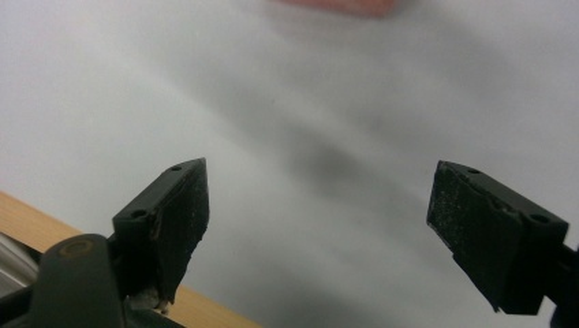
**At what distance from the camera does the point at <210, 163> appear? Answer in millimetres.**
151 mm.

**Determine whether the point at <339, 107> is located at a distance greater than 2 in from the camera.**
Yes.

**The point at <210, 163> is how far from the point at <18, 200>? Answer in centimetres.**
11.2 cm.

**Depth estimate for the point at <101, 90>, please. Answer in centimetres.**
14.3 cm.

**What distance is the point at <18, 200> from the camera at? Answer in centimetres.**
16.2 cm.

